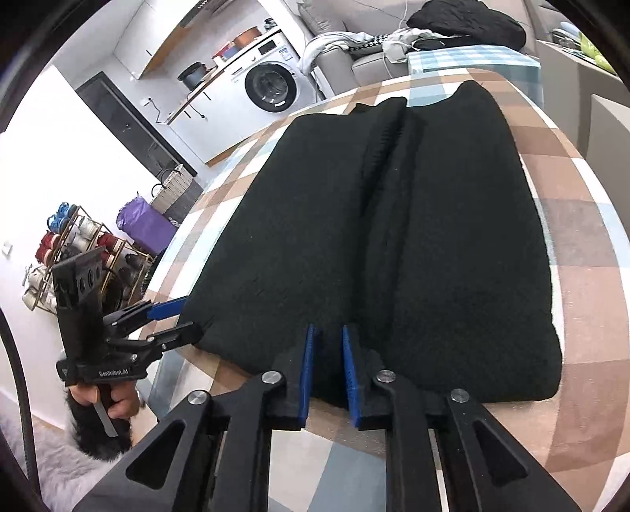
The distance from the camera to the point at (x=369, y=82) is 48.8 inches.
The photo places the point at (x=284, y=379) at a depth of 2.9 inches.
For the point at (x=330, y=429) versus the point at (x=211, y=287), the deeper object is the point at (x=211, y=287).
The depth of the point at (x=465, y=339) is 4.0 inches.
